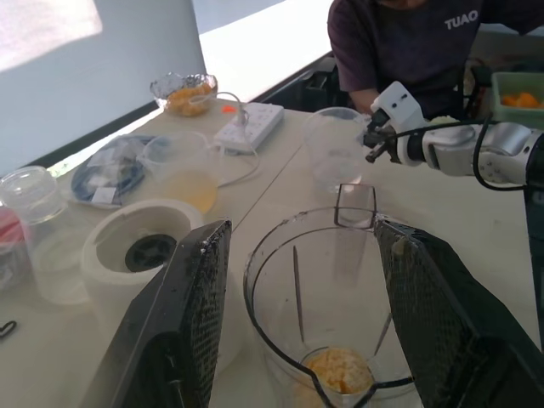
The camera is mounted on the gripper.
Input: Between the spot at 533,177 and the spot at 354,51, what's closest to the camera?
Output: The spot at 533,177.
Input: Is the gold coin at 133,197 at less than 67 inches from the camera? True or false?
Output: No gold coin in this image.
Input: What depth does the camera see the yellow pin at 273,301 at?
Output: No yellow pin in this image.
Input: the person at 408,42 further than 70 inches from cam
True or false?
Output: False.
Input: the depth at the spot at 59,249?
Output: 15.1 inches.
